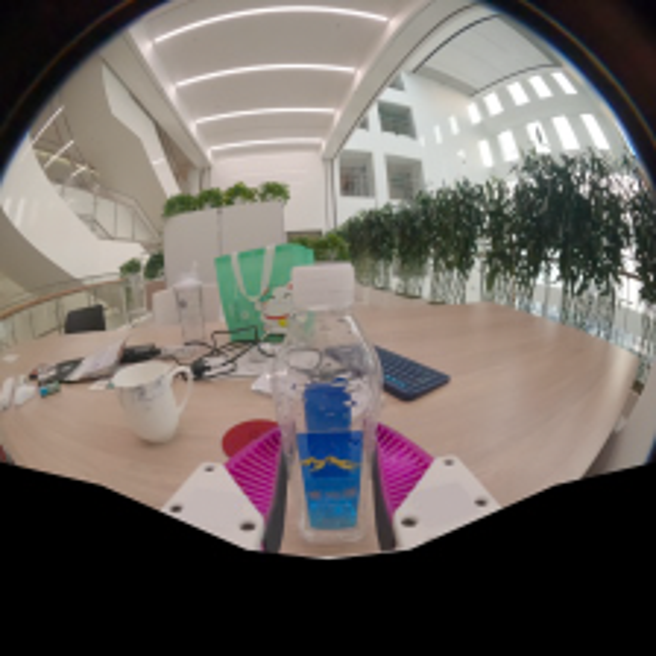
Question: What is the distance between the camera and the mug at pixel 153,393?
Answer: 24.6 cm or so.

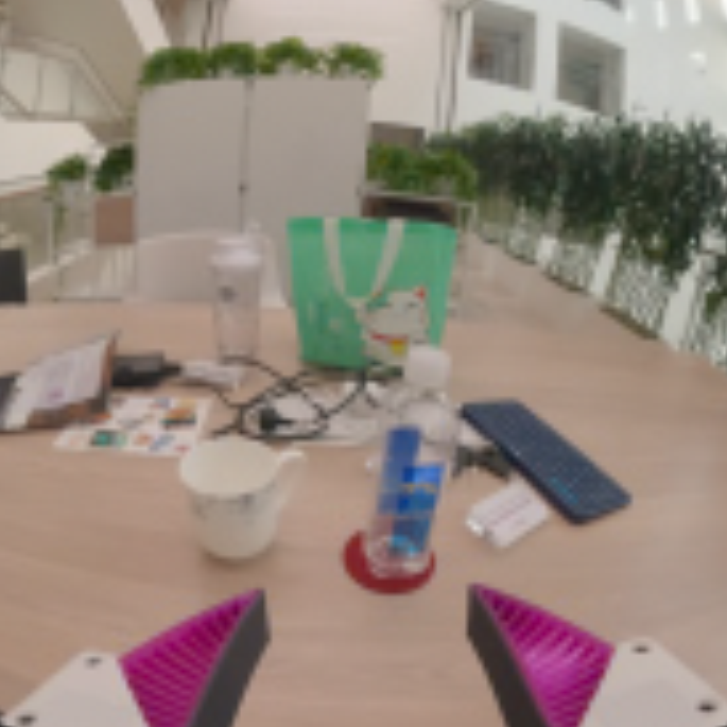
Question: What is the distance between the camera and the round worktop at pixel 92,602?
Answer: 31.8 cm or so.

